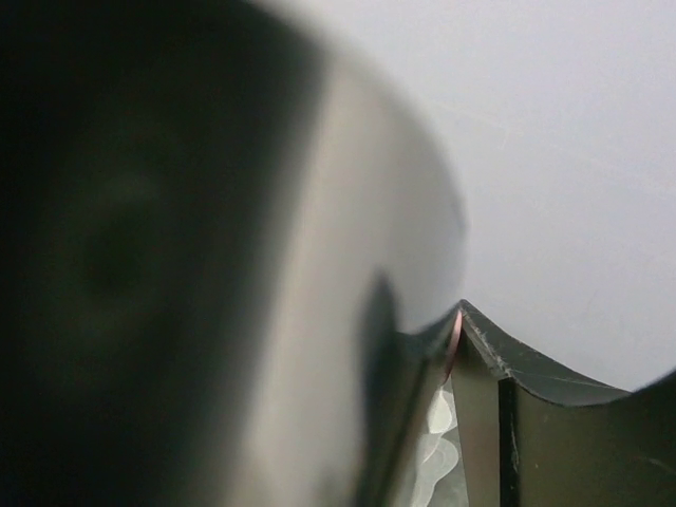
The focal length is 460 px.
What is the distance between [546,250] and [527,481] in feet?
1.335

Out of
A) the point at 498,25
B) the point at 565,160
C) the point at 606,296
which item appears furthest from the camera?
the point at 606,296

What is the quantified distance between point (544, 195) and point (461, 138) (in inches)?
3.64

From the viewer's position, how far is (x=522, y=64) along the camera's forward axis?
1.129 feet

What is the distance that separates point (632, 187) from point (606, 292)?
4.64 inches

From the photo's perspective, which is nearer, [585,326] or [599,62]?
[599,62]

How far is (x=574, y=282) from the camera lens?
1.436 ft

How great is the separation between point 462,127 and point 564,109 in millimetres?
86

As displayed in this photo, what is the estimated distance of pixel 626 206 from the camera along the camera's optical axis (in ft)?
1.215

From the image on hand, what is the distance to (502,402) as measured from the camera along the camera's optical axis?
7.7 cm

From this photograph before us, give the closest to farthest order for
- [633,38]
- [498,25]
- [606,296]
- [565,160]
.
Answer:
[633,38] < [498,25] < [565,160] < [606,296]

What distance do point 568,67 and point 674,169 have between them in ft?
0.391

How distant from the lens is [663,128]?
1.058ft

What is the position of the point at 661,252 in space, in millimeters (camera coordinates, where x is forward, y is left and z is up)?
(379, -290, 0)

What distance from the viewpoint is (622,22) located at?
298 millimetres

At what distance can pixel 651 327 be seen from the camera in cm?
42.8

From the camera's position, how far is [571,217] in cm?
40.0

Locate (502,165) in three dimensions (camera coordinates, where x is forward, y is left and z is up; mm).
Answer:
(400, -149, 80)

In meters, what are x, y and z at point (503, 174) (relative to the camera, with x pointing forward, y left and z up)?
(0.406, -0.152, 0.072)

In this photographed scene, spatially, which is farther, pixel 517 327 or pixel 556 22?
pixel 517 327

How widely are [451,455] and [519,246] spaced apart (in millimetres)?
226

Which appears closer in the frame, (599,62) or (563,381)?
(563,381)

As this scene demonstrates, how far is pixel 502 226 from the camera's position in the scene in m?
0.438
